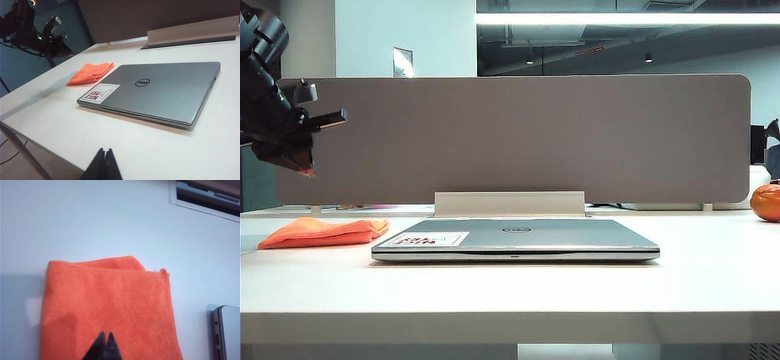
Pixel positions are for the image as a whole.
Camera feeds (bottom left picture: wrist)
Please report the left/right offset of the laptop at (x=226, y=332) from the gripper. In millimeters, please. 138 millimeters right.
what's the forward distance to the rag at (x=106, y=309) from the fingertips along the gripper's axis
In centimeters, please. Approx. 8.8 centimeters.
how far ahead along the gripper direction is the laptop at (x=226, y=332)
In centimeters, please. Approx. 8.6 centimeters.
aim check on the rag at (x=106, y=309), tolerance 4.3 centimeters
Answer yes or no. No.
